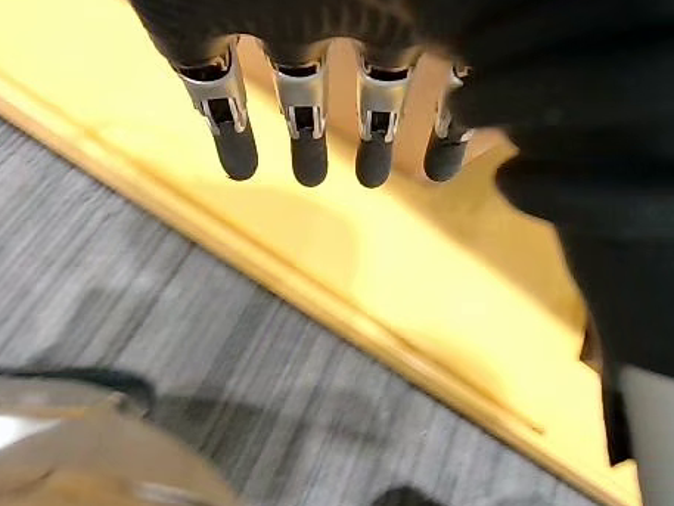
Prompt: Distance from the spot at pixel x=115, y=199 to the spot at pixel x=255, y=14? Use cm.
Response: 53.9 cm

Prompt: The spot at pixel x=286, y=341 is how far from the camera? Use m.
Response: 0.568 m

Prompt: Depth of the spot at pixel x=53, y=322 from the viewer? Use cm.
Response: 50.1 cm

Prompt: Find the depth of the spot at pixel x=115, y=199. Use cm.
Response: 55.0 cm

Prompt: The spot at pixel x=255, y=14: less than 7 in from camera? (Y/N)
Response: Y

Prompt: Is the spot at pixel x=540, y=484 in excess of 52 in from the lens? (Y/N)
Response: N

